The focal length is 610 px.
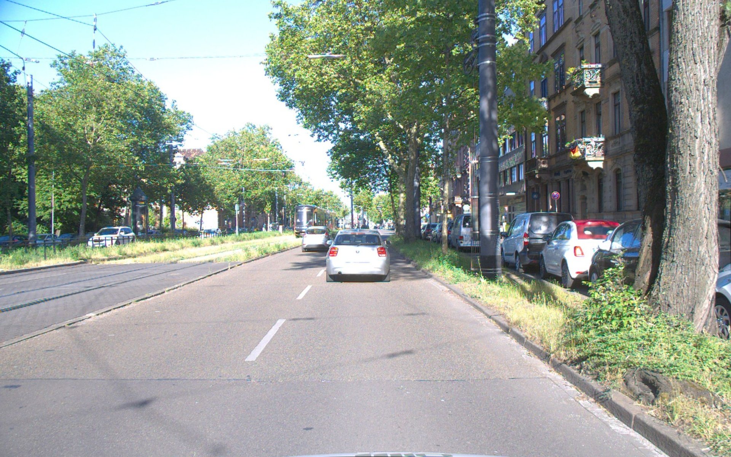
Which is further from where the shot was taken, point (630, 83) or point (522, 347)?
point (522, 347)

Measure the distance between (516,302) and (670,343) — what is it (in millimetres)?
5851

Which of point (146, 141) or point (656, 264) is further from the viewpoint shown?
point (146, 141)

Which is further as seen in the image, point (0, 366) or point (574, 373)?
point (0, 366)

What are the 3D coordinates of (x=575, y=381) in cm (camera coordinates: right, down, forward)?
(206, 150, 619)

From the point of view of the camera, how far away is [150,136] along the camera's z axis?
210 feet

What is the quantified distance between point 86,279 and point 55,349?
1108cm

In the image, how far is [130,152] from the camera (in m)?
55.1

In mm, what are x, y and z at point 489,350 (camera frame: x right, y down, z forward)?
(1473, 1500, 7702)

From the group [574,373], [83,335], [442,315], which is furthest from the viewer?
[442,315]

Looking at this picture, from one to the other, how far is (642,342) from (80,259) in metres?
24.6

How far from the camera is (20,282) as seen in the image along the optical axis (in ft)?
56.9

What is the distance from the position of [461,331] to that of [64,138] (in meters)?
48.9

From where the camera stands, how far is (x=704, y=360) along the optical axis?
17.2ft

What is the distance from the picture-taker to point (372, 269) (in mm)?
15886

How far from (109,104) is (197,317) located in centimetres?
4761

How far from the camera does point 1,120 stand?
136ft

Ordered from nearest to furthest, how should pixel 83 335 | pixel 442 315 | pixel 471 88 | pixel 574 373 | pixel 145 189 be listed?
pixel 574 373 → pixel 83 335 → pixel 442 315 → pixel 471 88 → pixel 145 189

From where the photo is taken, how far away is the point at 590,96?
34.1m

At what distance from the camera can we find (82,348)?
7.97 meters

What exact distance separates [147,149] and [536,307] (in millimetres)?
58510

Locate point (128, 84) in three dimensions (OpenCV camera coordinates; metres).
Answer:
(-21.39, -11.75, 54.00)

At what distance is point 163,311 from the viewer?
1129 centimetres
